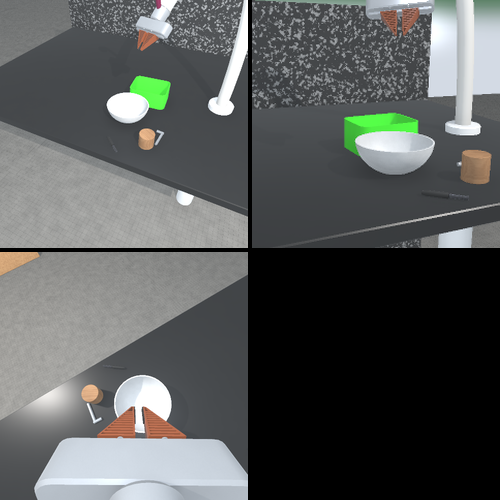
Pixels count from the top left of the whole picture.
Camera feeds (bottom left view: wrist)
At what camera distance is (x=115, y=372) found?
0.444 metres

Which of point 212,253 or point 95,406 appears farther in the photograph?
point 212,253

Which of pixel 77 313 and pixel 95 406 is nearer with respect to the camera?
pixel 95 406

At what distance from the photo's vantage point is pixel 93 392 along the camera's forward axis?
38.5cm

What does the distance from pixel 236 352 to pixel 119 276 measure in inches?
62.67

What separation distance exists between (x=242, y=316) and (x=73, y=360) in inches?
47.20

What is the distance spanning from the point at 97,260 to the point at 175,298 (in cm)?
109.8

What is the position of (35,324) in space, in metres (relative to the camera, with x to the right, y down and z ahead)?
(-0.926, -0.539, 1.493)

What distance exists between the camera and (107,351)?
1.260 meters

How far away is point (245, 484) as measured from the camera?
72 millimetres

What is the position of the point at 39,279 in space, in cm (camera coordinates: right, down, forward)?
(-101.0, -115.4, 171.8)

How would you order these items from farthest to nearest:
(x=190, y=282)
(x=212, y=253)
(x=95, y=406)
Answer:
(x=212, y=253), (x=190, y=282), (x=95, y=406)

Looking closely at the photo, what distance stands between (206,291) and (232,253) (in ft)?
1.993

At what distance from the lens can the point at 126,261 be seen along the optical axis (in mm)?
1617

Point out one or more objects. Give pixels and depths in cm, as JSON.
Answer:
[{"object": "cylinder", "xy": [92, 394], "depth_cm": 38.3}, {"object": "bowl", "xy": [143, 396], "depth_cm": 40.2}, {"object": "hex key", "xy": [92, 414], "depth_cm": 40.5}]

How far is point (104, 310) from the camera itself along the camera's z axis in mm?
1420

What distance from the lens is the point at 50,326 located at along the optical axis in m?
1.452

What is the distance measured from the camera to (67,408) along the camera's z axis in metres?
0.429
